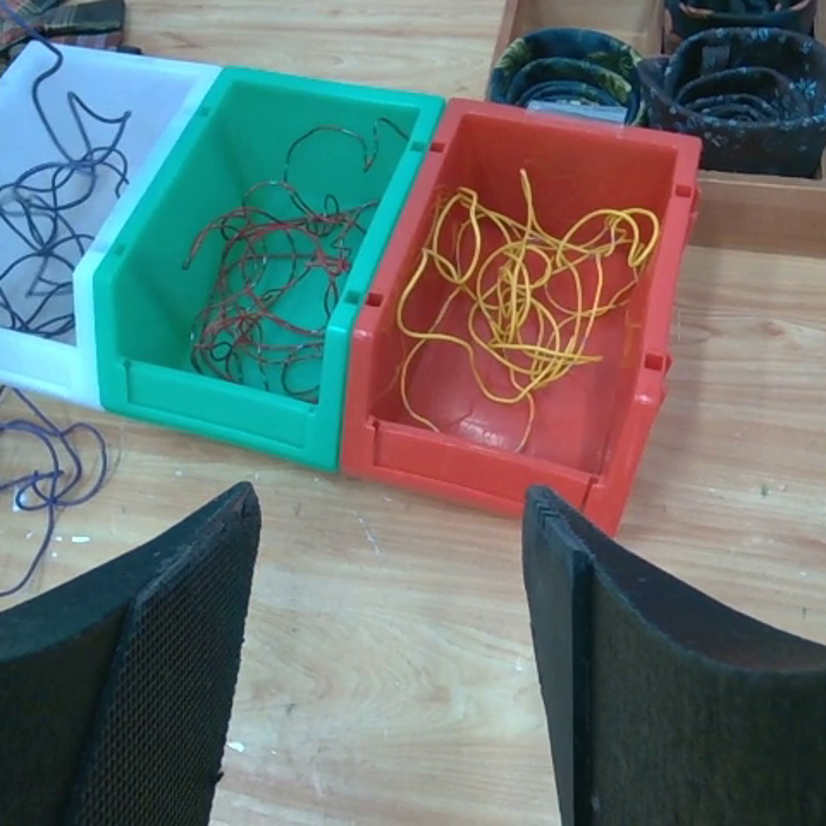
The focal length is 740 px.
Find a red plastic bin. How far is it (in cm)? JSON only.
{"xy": [597, 167], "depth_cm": 34.8}
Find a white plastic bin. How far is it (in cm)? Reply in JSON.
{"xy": [152, 86], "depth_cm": 39.4}
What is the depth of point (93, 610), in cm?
8.3
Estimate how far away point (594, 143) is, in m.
0.340
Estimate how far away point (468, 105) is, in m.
0.350
